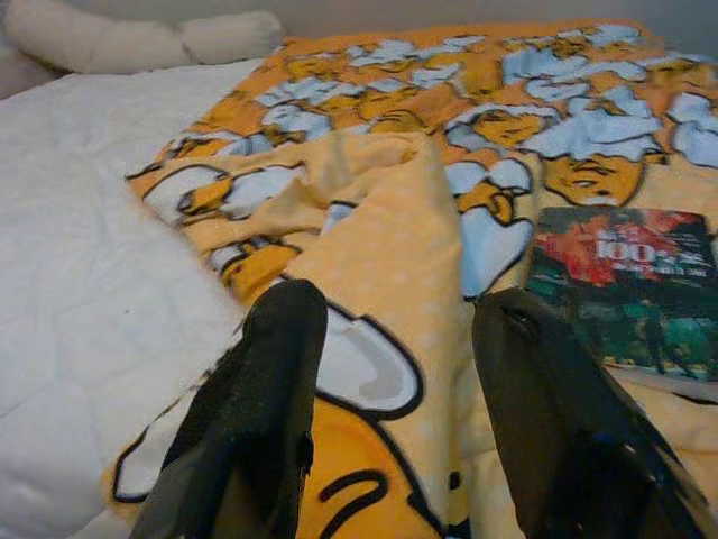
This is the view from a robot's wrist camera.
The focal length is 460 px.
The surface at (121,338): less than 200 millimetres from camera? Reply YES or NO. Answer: NO
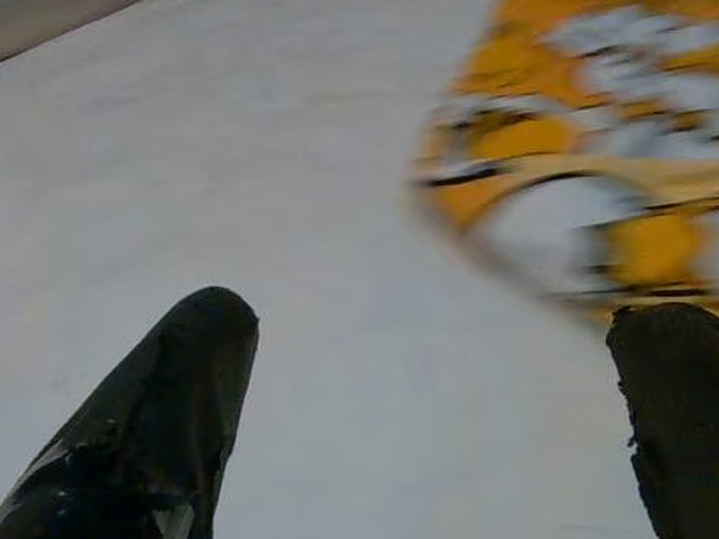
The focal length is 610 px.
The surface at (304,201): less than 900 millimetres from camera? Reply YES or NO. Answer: YES
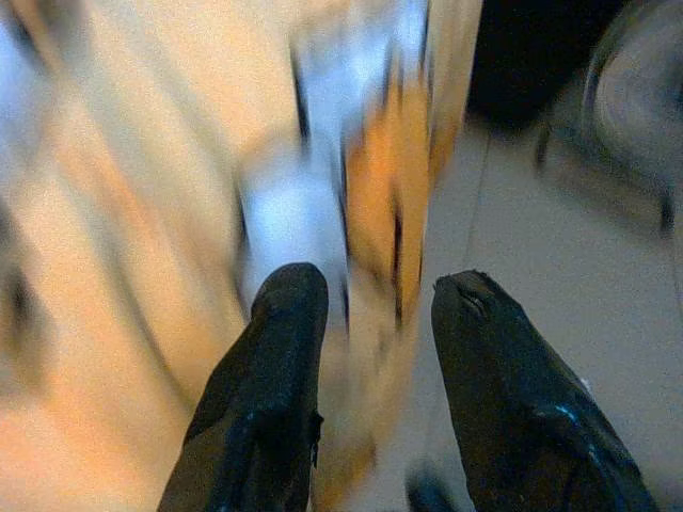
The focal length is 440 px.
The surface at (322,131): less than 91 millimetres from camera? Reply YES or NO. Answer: NO
